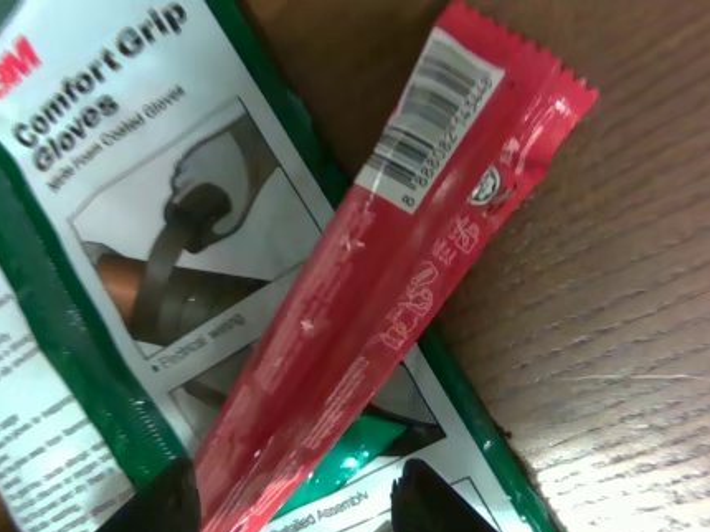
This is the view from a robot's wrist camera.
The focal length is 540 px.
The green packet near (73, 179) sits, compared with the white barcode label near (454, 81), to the left in the photo.
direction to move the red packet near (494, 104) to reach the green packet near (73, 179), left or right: left
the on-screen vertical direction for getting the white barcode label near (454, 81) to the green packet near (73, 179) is down
